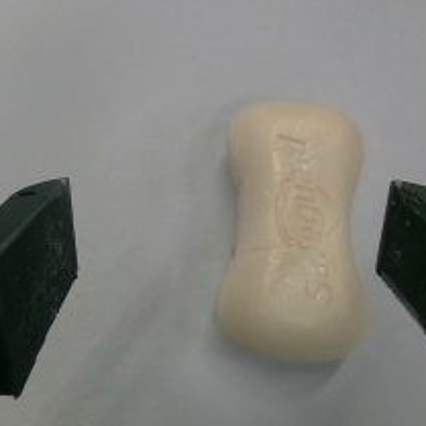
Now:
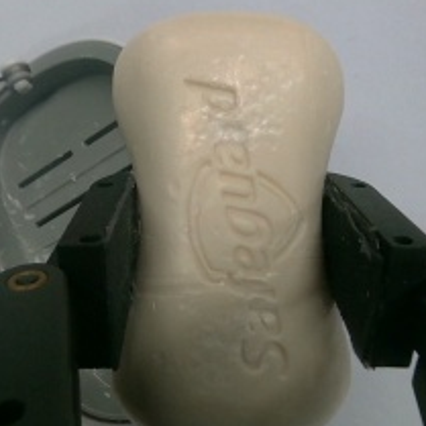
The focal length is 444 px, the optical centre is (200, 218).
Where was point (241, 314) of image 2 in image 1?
moved
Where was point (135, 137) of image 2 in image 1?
moved
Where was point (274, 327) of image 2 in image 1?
moved
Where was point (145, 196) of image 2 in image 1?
moved
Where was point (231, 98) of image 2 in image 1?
moved
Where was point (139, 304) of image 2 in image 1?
moved
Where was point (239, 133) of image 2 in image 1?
moved
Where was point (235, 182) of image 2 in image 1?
moved
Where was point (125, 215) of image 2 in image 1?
on the gripper
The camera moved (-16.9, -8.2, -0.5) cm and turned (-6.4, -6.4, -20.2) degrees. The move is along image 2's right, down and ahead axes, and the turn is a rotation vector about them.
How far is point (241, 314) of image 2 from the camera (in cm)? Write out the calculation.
In image 1: it moved, so can't triangulate
Depth ≈ 9.1 cm
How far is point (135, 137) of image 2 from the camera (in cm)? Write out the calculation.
In image 1: it moved, so can't triangulate
Depth ≈ 9.8 cm
